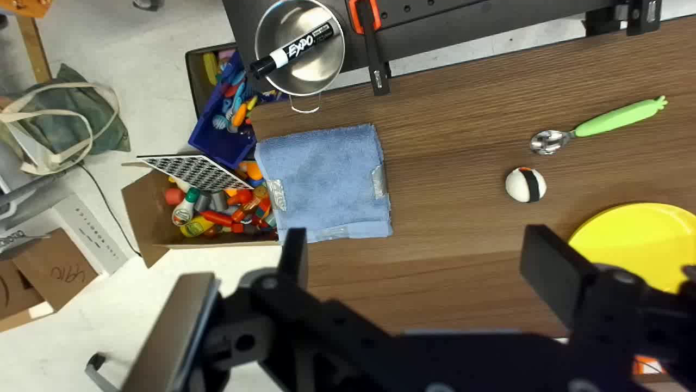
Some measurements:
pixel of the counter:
<451, 125>
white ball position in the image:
<522, 185>
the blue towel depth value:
0.571 meters.
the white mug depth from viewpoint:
Not found.
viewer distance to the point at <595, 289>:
0.110 meters.
